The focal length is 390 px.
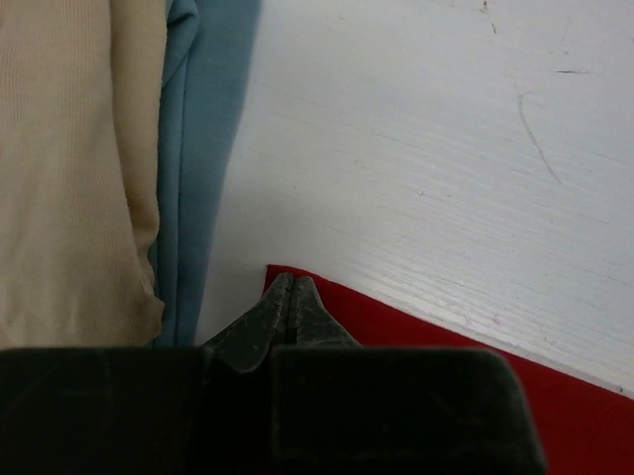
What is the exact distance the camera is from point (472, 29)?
0.166m

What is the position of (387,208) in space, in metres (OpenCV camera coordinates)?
(0.032, -0.013, 0.158)

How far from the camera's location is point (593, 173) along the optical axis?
6.19 inches

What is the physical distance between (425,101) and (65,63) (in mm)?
129

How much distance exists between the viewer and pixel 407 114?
162mm

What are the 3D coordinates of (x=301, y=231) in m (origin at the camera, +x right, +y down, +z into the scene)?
(-0.003, -0.004, 0.159)

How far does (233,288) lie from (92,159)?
0.251 feet

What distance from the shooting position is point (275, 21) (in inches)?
6.65

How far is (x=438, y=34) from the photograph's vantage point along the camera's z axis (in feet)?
0.544

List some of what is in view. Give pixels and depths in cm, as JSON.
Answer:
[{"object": "tan shirt", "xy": [69, 168], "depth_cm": 9.4}, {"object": "light blue shirt", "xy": [199, 148], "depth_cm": 15.4}]

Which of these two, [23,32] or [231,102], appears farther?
[231,102]

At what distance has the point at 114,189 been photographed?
9.7 cm

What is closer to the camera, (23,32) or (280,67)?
(23,32)

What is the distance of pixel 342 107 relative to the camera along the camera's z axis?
0.537 ft

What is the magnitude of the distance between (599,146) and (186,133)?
168 mm

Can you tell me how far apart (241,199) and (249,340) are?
87 mm

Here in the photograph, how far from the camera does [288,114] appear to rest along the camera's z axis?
0.538 ft
